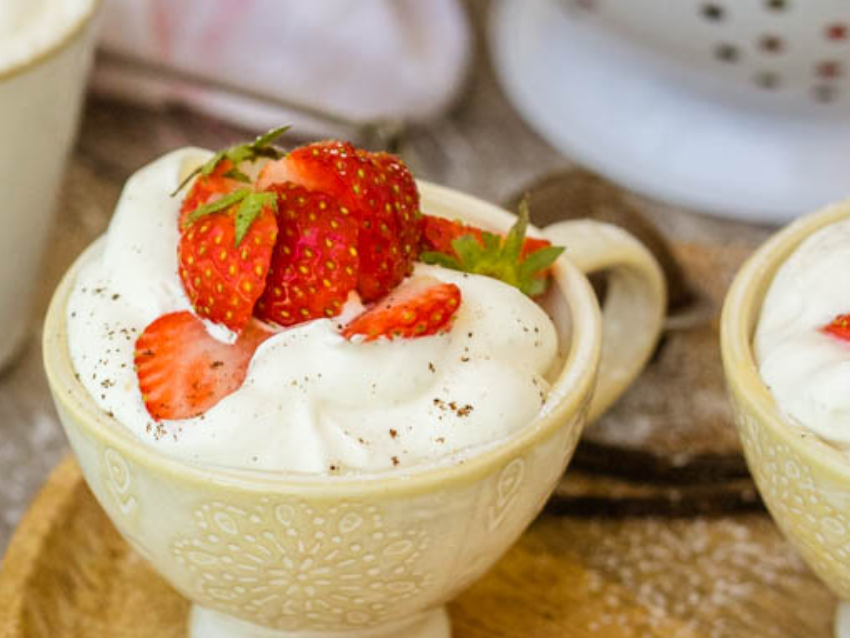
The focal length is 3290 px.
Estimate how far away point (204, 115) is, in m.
0.766
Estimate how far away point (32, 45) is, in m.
0.636
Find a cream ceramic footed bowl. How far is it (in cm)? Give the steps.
Position in the image: (355, 533)
Edge pixels: (185, 593), (659, 333)
Span in pixels = sqrt((659 - 185)**2 + (593 - 333)**2) = 541 px
Actual span ~ 9.0 cm
Distance = focal length * actual span / span in pixels = 3290 * 9.0 / 541 = 54.7 cm
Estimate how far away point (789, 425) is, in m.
0.547
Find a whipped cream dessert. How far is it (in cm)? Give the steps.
Position in the image: (309, 358)
Edge pixels: (69, 307), (537, 410)
Span in pixels = sqrt((537 - 69)**2 + (410 - 307)**2) = 479 px
Actual span ~ 7.9 cm
Distance = focal length * actual span / span in pixels = 3290 * 7.9 / 479 = 54.3 cm
